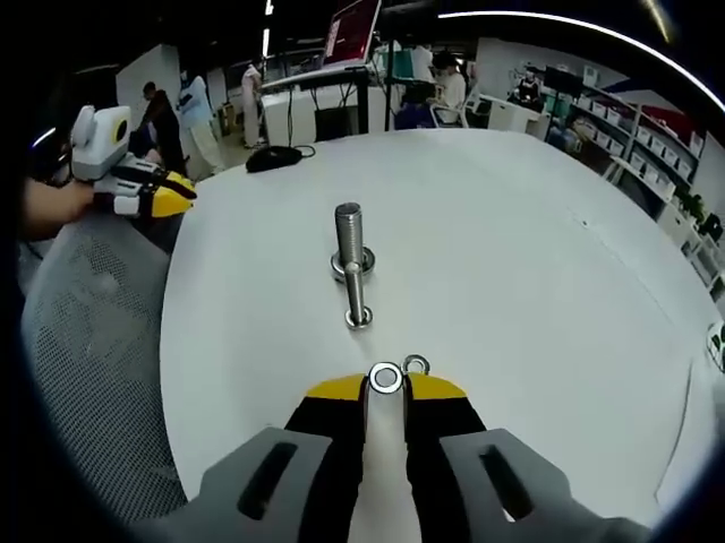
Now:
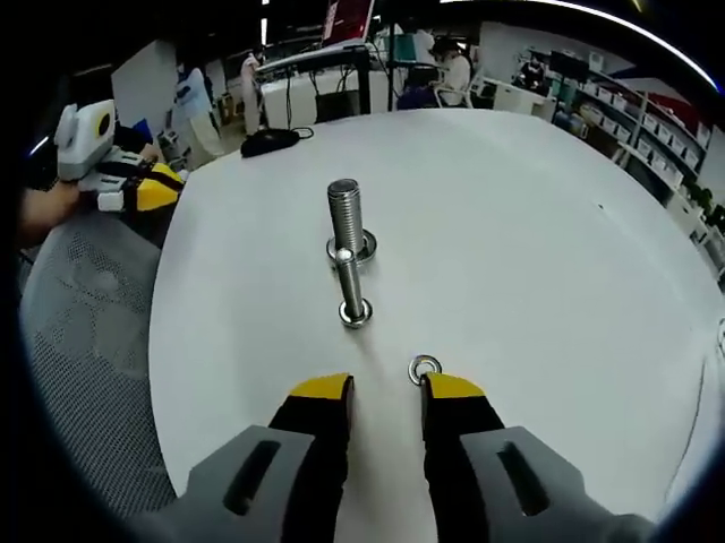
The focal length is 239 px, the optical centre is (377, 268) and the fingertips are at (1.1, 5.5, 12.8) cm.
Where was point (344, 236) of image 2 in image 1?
[348, 252]
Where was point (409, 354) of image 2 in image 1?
[402, 353]
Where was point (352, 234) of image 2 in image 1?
[354, 251]
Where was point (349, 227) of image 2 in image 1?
[352, 245]
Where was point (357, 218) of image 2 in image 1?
[359, 237]
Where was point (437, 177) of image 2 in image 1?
[431, 198]
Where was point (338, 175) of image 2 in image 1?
[342, 196]
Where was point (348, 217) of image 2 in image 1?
[351, 236]
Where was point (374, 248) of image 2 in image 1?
[372, 262]
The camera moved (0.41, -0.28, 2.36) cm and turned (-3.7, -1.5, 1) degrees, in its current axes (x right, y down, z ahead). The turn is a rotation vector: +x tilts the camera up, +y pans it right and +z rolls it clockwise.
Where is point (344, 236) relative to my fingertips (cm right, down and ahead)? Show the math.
Match in image 1: (348, 252)
Lens distortion: too large to triangulate
Depth by eye ≈ 15.3 cm
Right of the camera = (x − centre x) × depth ÷ focal length = (344 − 377) × 15.3 ÷ 239 = -2.1 cm
Down from the camera = (y − centre y) × depth ÷ focal length = (236 − 268) × 15.3 ÷ 239 = -2.0 cm
Offset = (right, down, depth) − fingertips = (-2.1, -2.0, 15.3) − (1.1, 5.5, 12.8) = (-3.2, -7.5, 2.5) cm
If I closed now, would that point be between the fingertips? no
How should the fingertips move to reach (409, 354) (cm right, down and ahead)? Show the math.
Match in image 1: (402, 353)
Lens distortion: small
Without the rotation = (402, 353) rotated by (3.7, 1.5, -1) degrees = (409, 336)
Parallax in y = 336 − 354 = -18 px
Pixels from centre = 336 − 268 = 68 px
Depth = (focal length × move down − pixels from centre × move ahead) ÷ parallax = (239 × (-0.28) − 68 × 2.36) ÷ (-18) = (-66.92 − 160.48) ÷ (-18) = -227.4 ÷ (-18) = 12.6 cm
Right of the camera ≈ 1.7 cm
Down from the camera ≈ 4.8 cm
Offset = (right, down, depth) − fingertips = (1.7, 4.8, 12.6) − (1.1, 5.5, 12.8) = (0.6, -0.7, -0.2) cm
If I closed now, would that point be between the fingertips? yes
